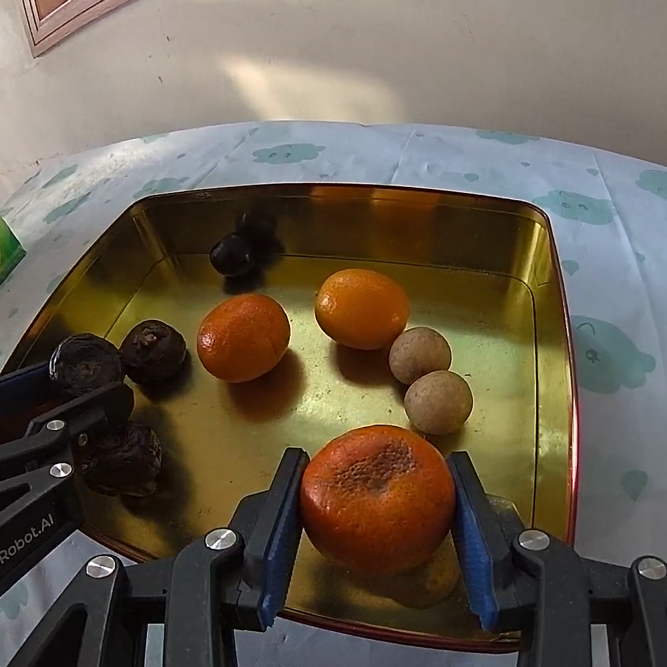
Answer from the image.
With two side-by-side cameras at this spot, which would have the bigger pixel offset between views: the dark wrinkled passion fruit at <85, 362> or the orange tangerine at <377, 496>?
the orange tangerine
If a box is put right beside the orange tangerine at <377, 496> on its right-hand side in the picture, is it horizontally closer to the dark wrinkled passion fruit at <85, 362> than the orange tangerine at <377, 496> is?
no
Scanning the photo from right to left, which object comes up first: the orange tangerine at <377, 496> or the dark wrinkled passion fruit at <85, 362>?
the orange tangerine
If the screen darkens row by row starting at the top, which of the dark wrinkled passion fruit at <85, 362> or the orange tangerine at <377, 496> goes dark first?
the dark wrinkled passion fruit
Turn the image a quarter turn counterclockwise. Which of the dark wrinkled passion fruit at <85, 362> or the orange tangerine at <377, 496> would then be further left?
the dark wrinkled passion fruit
